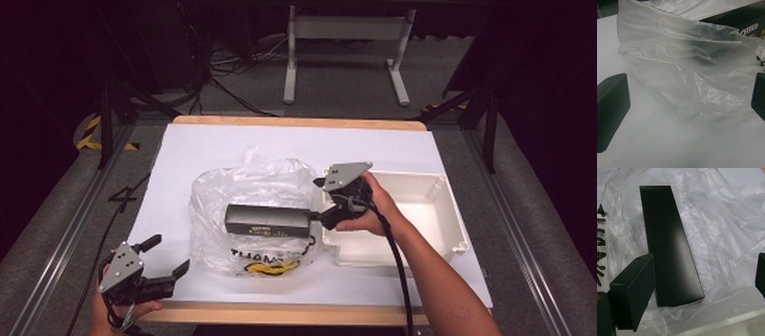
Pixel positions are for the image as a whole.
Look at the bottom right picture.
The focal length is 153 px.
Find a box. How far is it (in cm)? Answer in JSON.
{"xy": [670, 243], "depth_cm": 18.2}
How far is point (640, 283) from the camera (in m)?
0.075
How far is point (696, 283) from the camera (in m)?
0.160
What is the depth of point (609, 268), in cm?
18.4
